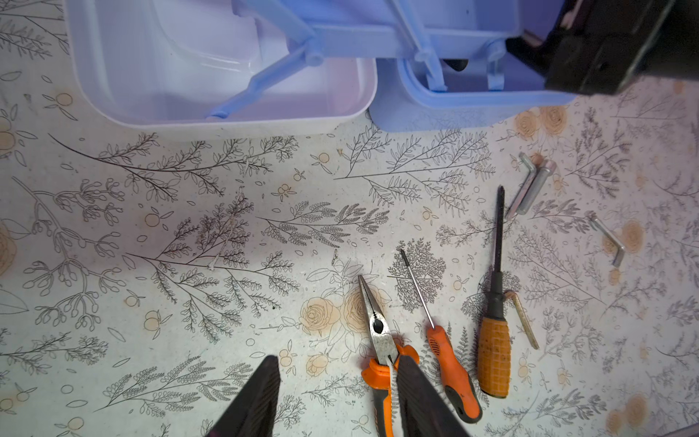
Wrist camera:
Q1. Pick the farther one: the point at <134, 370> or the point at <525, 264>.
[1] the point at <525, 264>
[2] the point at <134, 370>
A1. 1

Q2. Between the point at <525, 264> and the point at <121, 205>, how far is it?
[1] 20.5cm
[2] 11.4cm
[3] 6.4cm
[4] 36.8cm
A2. 4

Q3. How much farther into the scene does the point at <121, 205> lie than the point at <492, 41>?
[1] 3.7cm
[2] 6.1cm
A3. 1

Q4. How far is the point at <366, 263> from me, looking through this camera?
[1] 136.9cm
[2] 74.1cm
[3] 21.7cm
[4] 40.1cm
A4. 3

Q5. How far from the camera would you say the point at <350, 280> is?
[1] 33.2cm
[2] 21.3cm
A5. 2

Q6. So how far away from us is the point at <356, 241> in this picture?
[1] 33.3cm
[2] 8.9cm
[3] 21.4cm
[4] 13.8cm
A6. 3

